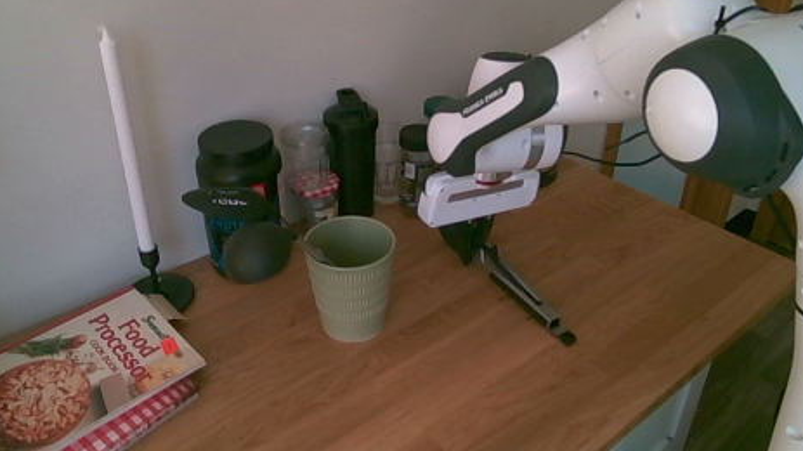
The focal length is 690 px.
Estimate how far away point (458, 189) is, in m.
0.994
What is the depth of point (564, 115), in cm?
69.4
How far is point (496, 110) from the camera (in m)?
0.750
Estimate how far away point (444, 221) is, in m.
1.013
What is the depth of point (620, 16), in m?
0.611
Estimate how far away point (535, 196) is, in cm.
107.0
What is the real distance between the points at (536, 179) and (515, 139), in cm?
22.2
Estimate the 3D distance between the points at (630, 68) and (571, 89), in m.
0.076
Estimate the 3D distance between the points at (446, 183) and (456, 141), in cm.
16.3
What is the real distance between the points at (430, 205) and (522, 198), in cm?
16.7
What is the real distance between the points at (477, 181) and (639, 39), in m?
0.439
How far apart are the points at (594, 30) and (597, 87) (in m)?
0.056
